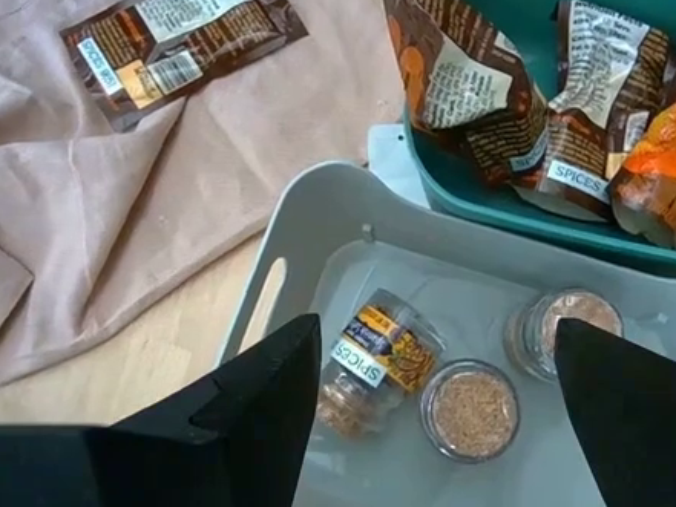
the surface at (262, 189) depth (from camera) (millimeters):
275
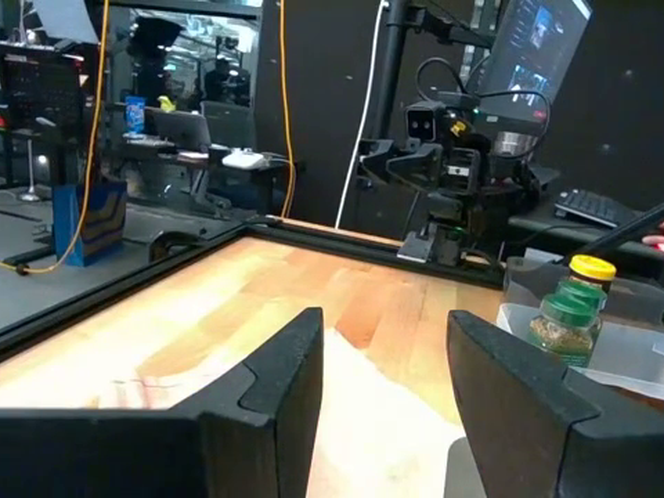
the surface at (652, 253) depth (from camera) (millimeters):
880
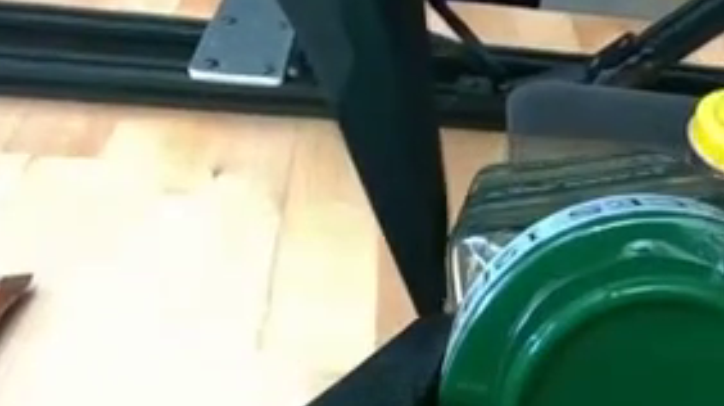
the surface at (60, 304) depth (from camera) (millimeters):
378
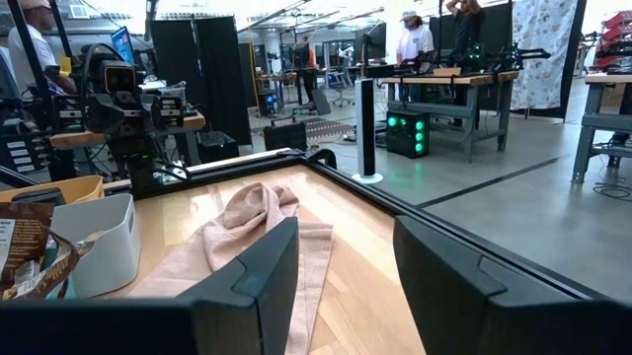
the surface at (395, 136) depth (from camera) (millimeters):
3797
